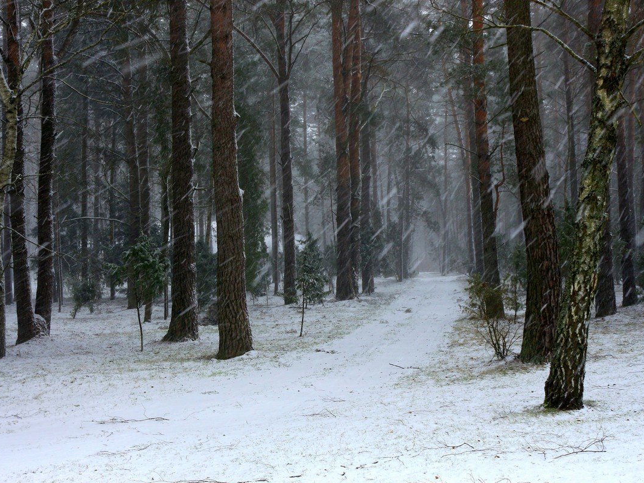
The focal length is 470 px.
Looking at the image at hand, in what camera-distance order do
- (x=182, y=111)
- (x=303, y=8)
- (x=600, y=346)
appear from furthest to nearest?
(x=303, y=8), (x=182, y=111), (x=600, y=346)

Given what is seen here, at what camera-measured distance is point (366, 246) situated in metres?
26.8

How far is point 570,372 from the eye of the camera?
4.24 meters

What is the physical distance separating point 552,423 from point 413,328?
8840 millimetres

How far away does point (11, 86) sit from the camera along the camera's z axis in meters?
8.63

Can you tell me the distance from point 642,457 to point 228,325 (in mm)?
7154

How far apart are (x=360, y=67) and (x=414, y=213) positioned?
884 inches

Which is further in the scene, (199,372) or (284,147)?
(284,147)

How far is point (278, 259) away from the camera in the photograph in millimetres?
32475

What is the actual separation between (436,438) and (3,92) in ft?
29.0

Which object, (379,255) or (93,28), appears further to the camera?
(379,255)

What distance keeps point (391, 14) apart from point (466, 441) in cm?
2180

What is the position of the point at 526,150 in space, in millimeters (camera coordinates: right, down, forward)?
(2994, -1329, 6853)

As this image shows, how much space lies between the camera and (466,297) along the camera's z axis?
21.6m

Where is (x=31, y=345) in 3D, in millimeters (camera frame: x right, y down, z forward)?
(-6556, 2335, 10899)

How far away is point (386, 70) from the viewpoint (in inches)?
980

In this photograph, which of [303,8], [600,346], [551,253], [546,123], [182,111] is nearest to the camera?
[551,253]

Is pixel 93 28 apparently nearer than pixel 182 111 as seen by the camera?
No

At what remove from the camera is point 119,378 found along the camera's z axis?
7.71m

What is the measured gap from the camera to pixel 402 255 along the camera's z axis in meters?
38.6

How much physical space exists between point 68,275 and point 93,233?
361 centimetres

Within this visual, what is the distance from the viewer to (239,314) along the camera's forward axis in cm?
910

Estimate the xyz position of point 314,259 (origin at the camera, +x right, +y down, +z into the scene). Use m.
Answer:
(-0.24, 0.58, 15.00)
